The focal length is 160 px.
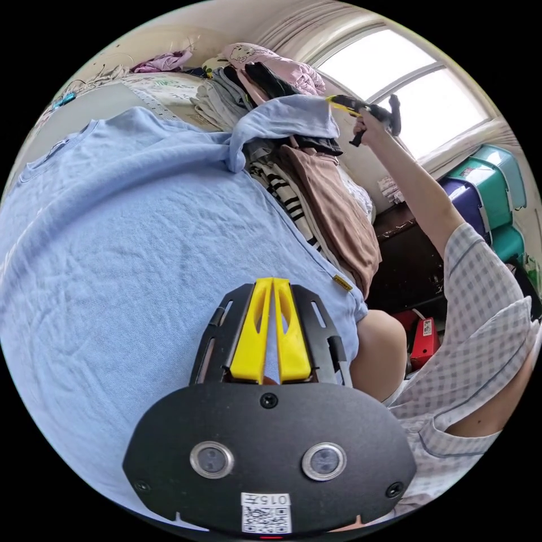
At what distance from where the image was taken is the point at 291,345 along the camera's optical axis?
0.237 feet

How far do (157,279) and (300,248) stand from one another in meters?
0.192

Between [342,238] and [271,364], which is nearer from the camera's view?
[271,364]

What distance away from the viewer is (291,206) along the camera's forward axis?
268 millimetres

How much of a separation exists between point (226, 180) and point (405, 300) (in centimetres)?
112.6

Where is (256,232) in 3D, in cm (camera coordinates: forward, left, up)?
(19.5, 2.2, 5.5)

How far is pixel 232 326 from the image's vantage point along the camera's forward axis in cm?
8.0

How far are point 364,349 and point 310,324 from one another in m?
0.247

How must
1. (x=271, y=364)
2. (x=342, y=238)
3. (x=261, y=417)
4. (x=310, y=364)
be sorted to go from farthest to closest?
1. (x=342, y=238)
2. (x=271, y=364)
3. (x=310, y=364)
4. (x=261, y=417)

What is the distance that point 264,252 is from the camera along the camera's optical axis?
191 mm

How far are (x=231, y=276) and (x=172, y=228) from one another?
0.078 meters

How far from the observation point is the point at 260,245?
0.628 ft

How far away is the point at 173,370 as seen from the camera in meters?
0.095

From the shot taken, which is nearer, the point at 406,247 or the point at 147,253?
the point at 147,253

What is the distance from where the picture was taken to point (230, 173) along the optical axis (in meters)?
0.209

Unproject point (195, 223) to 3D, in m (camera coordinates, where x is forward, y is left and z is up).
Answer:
(0.151, 0.082, 0.055)

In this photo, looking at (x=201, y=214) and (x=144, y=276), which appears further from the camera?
(x=201, y=214)

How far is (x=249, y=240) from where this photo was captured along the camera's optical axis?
0.185 m

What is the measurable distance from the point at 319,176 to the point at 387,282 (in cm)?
83.5

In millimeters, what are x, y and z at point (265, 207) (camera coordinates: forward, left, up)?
(226, 11, 103)

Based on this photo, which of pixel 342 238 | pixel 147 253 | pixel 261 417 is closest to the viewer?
pixel 261 417

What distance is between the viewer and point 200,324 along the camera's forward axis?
0.400 ft

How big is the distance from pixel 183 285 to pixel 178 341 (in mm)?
48
